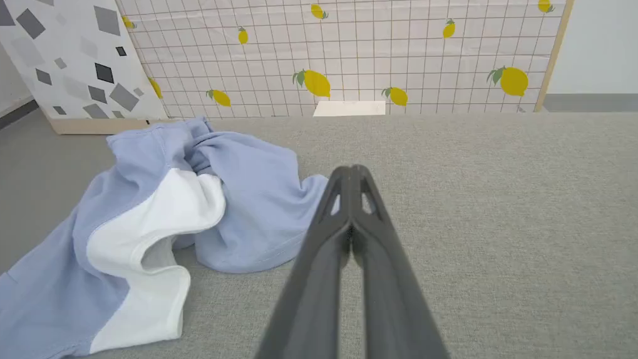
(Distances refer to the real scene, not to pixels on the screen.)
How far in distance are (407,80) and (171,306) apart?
84.8 centimetres

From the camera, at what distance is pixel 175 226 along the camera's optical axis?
0.792 ft

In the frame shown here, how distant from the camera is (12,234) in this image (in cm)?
91.6

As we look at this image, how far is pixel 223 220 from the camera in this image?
26.8 cm

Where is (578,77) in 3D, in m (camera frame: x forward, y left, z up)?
(0.953, -0.905, 0.353)

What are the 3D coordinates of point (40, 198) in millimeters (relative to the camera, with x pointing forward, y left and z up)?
(1023, 906, -63)

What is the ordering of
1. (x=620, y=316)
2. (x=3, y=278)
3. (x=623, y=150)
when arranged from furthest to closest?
1. (x=623, y=150)
2. (x=3, y=278)
3. (x=620, y=316)

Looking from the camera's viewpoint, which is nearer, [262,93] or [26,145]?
[262,93]

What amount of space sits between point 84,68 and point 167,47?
1.160 feet

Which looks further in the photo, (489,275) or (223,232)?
(223,232)

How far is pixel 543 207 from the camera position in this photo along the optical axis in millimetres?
265

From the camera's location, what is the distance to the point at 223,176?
269 millimetres

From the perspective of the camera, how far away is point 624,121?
36.8 centimetres

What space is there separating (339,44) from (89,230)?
78.2 centimetres

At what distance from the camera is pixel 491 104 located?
34.91 inches

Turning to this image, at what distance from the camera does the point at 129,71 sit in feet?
3.381

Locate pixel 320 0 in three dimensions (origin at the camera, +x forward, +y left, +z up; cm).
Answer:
(78.2, -0.4, 48.3)

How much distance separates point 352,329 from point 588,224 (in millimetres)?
220

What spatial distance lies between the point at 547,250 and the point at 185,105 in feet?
3.692

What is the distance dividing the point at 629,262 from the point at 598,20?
105.5 cm

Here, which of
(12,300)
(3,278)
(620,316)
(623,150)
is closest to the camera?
(620,316)

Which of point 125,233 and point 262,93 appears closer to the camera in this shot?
point 125,233

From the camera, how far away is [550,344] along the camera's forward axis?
18.9 cm
